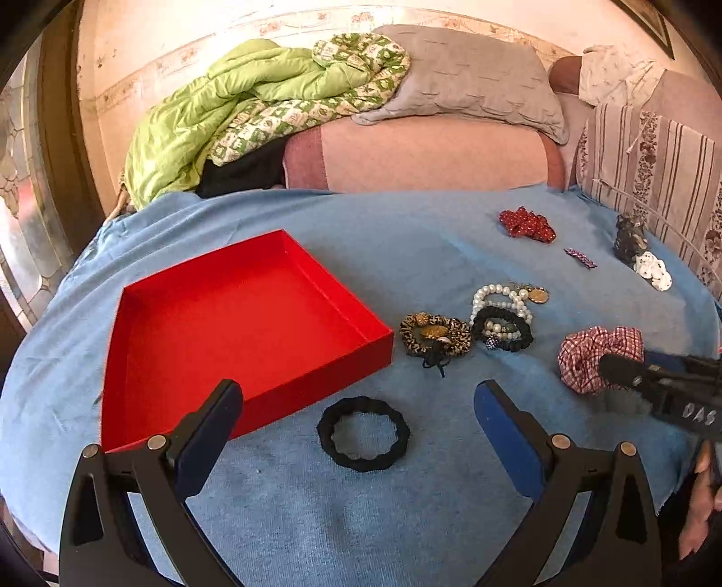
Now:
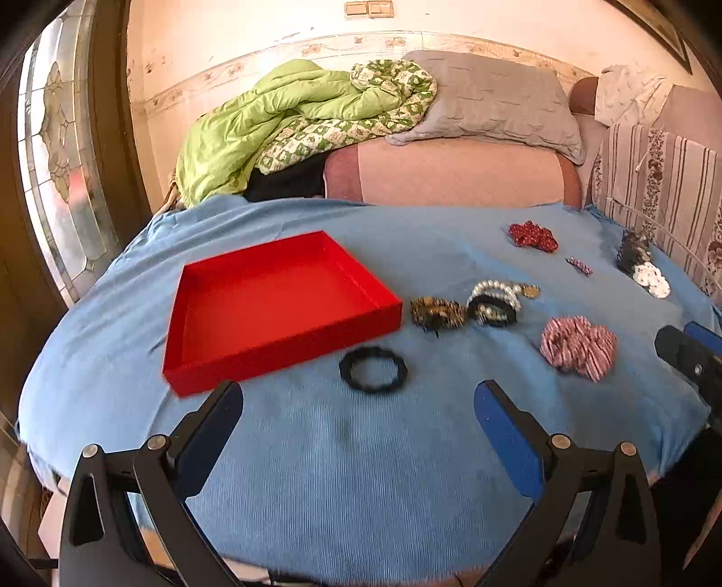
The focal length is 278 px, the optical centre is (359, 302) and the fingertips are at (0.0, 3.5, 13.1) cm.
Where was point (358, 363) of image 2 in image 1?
[342, 423]
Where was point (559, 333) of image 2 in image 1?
[580, 352]
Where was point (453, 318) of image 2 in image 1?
[458, 343]
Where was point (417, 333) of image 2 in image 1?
[414, 368]
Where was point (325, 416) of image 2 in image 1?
[308, 502]
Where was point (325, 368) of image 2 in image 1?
[300, 434]
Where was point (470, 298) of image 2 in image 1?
[474, 312]
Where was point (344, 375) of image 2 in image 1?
[326, 445]
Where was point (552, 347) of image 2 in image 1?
[576, 372]
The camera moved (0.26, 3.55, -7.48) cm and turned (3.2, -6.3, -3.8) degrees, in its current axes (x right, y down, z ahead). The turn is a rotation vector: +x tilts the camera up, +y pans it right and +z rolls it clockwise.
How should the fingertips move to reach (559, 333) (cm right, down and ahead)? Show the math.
In image 1: (580, 352)
Lens distortion: too large to triangulate
Depth by eye ~ 21.5 cm
Right of the camera ~ 19.2 cm
Down from the camera ~ 3.0 cm
From the fingertips = (right, down, depth) - fingertips = (19.2, 3.0, 21.5) - (0.0, 3.5, 13.1) = (19.2, -0.5, 8.4) cm
Would closing now pinch that exact spot? no
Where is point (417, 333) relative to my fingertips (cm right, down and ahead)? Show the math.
In image 1: (414, 368)
Lens distortion: small
With the camera's turn undone = (414, 368) rotated by (-3.2, 6.3, 3.8) degrees = (442, 391)
Parallax in y = 391 - 333 = 58 px
Pixels from centre = 391 - 302 = 89 px
Depth = (focal length * move down - pixels from centre * move ahead) / parallax = (278 * 3.55 - 89 * (-7.48)) / 58 = (986.9 - (-665.72)) / 58 = 1652.62 / 58 = 28.5 cm
Right of the camera ~ 6.1 cm
Down from the camera ~ 3.3 cm
From the fingertips = (right, down, depth) - fingertips = (6.1, 3.3, 28.5) - (0.0, 3.5, 13.1) = (6.1, -0.2, 15.4) cm
Would closing now pinch that exact spot? no
